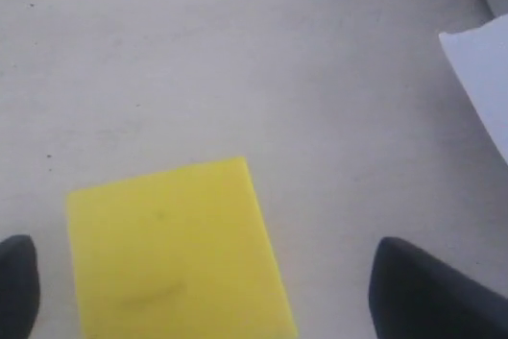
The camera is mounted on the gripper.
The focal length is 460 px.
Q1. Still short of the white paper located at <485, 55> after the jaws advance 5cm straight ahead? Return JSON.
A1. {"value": true}

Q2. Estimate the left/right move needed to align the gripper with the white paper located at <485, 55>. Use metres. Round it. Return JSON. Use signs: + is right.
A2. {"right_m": 0.13}

